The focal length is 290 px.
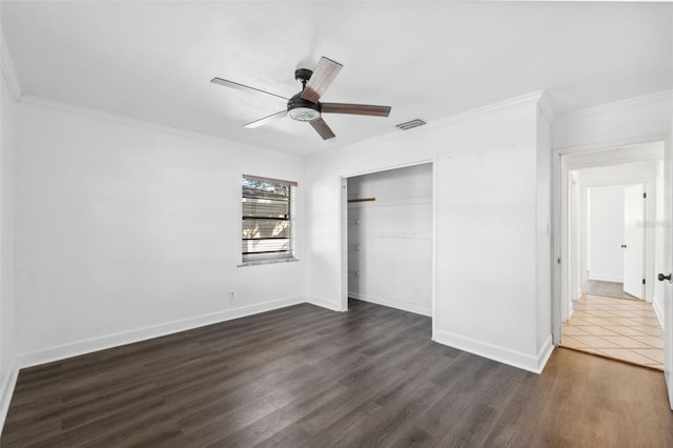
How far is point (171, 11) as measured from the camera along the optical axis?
1688 mm

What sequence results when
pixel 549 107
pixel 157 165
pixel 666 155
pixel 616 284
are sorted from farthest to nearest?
pixel 616 284 → pixel 157 165 → pixel 549 107 → pixel 666 155

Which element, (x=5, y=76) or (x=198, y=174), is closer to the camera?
(x=5, y=76)

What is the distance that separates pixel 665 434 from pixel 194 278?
455 centimetres

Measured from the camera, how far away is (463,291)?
3227 mm

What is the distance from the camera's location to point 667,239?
2355 millimetres

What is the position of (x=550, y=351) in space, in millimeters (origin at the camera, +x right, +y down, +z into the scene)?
(2291, 1368, 3131)

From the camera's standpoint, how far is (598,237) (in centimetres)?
689

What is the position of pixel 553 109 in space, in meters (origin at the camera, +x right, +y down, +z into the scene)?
(2.27, -1.19, 3.06)

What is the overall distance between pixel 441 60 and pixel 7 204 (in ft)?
11.8

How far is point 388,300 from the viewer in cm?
494

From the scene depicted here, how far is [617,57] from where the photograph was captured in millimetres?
2111

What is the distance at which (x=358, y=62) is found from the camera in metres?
2.20

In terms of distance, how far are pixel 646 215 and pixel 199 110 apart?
6971mm

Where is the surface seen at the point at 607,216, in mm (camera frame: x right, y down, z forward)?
(6223, -181, 6723)

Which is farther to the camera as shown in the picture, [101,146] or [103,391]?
[101,146]

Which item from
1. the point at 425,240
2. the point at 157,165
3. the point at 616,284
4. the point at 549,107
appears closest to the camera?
the point at 549,107

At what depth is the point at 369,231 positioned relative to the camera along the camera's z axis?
5.27 m

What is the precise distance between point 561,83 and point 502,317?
7.21 feet

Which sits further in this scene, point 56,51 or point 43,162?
point 43,162

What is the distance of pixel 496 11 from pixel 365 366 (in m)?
2.91

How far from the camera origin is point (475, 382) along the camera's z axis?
2.54 metres

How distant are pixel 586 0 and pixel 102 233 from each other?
175 inches
